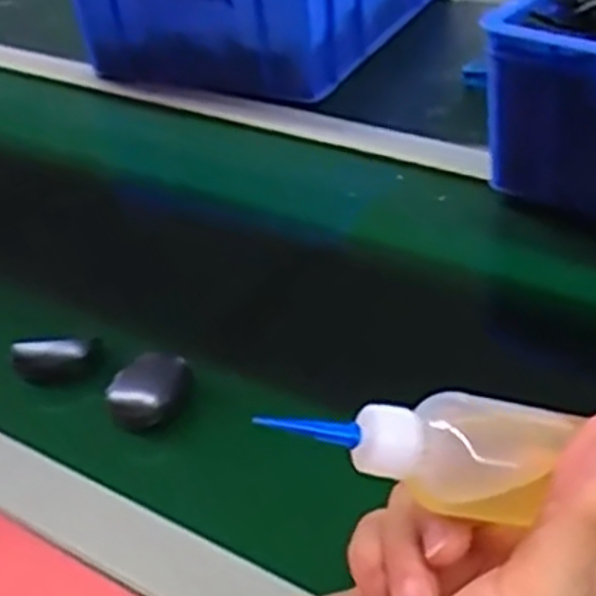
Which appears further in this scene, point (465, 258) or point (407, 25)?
point (407, 25)

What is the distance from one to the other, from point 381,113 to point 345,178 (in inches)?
4.84

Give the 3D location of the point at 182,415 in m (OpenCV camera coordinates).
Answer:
(-0.072, 0.074, 0.597)

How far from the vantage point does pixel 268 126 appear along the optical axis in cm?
84.0

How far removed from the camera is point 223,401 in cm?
59.9

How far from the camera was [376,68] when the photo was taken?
0.963 meters

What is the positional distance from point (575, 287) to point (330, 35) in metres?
0.378

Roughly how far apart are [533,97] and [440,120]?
0.697ft

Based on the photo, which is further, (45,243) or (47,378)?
(45,243)

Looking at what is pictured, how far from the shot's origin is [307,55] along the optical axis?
0.907 metres

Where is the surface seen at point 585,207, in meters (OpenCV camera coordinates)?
(0.223, -0.070, 0.707)

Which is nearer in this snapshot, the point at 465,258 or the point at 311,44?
the point at 465,258

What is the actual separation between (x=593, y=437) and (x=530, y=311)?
524mm

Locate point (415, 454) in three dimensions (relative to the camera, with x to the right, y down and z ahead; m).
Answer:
(0.034, 0.045, 0.270)

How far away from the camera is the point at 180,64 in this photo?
1.017 metres

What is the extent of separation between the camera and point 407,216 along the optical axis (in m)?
0.808

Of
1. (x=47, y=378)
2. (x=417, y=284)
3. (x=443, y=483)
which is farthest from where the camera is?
(x=417, y=284)

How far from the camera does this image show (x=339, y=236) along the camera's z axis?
858mm

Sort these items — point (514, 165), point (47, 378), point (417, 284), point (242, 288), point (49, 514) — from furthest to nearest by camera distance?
point (242, 288) > point (417, 284) > point (514, 165) > point (47, 378) > point (49, 514)

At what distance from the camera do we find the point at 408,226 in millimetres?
808

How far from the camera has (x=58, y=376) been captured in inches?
24.56

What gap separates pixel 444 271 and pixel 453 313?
0.041m
